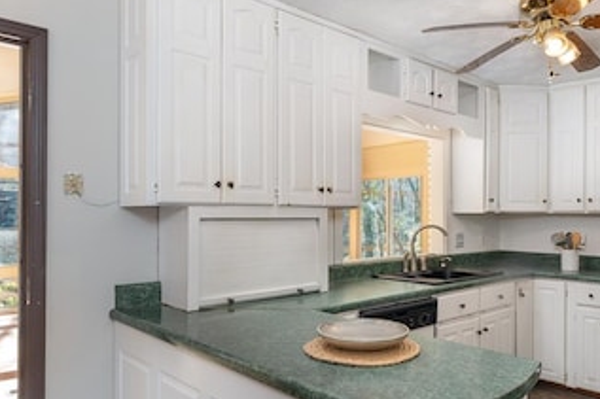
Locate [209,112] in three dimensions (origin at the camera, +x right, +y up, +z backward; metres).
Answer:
(-0.39, 0.39, -2.41)

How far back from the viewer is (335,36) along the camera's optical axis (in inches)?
116

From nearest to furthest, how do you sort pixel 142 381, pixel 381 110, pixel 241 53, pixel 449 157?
pixel 142 381 < pixel 241 53 < pixel 381 110 < pixel 449 157

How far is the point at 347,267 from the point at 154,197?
152 cm

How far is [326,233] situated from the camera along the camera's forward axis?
2.94 meters

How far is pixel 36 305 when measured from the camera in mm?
2234

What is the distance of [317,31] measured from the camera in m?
2.85

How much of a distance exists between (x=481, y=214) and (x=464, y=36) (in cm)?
179

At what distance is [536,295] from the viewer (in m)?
3.69

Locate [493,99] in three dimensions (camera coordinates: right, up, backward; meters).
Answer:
(1.66, 0.85, -4.07)

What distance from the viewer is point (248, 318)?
213 centimetres

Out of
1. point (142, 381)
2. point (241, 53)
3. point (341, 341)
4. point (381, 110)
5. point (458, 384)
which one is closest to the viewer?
point (458, 384)

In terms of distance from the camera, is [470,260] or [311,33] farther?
[470,260]

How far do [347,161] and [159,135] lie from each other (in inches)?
43.5

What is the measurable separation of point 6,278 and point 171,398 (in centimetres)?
588

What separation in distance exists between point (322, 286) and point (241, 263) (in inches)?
22.7

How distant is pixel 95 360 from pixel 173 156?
999 mm

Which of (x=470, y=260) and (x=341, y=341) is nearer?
(x=341, y=341)

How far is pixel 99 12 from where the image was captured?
2472 millimetres

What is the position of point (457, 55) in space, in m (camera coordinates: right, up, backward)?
(1.10, 0.99, -3.36)

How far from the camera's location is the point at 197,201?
2.34 m

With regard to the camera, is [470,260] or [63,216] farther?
[470,260]

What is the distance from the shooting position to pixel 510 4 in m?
2.49
